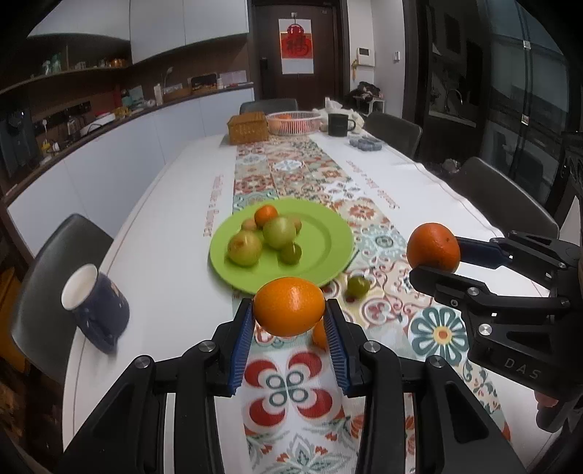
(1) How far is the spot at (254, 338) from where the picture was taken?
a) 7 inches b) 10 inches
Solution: b
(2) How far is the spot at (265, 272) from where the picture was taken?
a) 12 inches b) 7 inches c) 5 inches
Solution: a
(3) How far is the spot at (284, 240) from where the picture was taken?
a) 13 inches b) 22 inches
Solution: a
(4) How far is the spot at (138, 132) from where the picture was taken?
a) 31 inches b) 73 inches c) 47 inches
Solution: c
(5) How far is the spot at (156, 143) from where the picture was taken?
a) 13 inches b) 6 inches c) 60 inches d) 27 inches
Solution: c
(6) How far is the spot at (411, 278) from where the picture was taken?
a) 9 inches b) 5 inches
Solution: b
